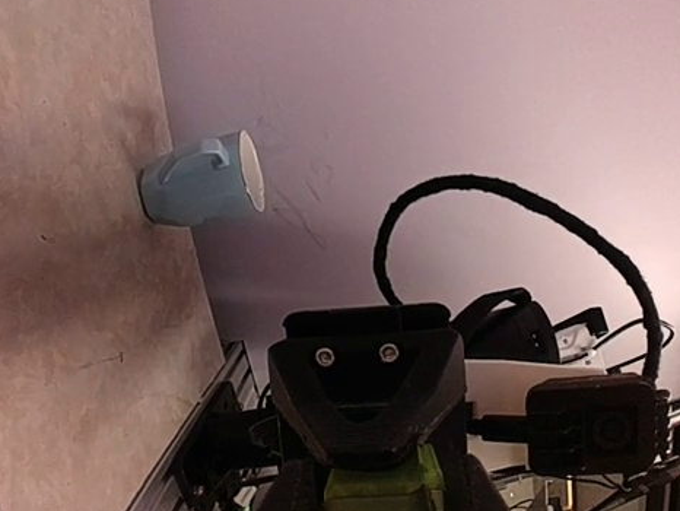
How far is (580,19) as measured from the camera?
2.042ft

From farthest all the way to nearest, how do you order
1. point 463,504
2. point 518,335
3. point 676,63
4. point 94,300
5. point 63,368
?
1. point 676,63
2. point 94,300
3. point 63,368
4. point 518,335
5. point 463,504

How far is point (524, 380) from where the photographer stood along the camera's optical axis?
0.623 feet

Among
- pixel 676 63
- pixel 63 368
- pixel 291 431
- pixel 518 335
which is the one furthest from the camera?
pixel 676 63

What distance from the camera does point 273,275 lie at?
704 millimetres

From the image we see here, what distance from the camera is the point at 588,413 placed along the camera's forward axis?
6.32 inches

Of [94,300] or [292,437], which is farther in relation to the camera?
[94,300]

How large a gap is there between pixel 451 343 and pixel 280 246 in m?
0.55

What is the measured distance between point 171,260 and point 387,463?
47.0cm

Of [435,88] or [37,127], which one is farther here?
[435,88]

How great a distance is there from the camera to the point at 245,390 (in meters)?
0.68

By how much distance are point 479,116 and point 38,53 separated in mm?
534

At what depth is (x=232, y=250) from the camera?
70.0cm

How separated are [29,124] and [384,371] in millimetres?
296

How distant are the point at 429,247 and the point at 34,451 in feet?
1.79

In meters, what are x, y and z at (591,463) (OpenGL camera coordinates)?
(0.088, -0.076, -0.159)

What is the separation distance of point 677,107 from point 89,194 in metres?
0.77

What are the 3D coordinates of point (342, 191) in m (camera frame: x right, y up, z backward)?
(0.003, 0.084, -0.682)

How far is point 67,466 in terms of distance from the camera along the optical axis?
0.28m

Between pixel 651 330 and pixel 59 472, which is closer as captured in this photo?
pixel 651 330

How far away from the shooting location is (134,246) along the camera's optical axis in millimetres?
450

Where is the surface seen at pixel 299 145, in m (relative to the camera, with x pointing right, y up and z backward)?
(-0.054, 0.145, -0.673)

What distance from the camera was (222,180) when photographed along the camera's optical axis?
457 millimetres
